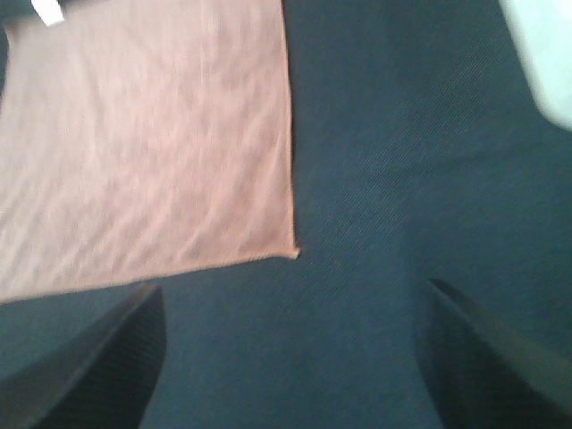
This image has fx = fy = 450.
> which way would the white box at pixel (545, 46) have to go, left or right, to be in the middle of the frame horizontally?
left
> In comparison with the towel at pixel (144, 144), is the white box at pixel (545, 46) positioned left or right in the photo?
right
> Which direction in the image, down or up, should the towel at pixel (144, 144) be moved toward the white box at pixel (545, 46)?
up
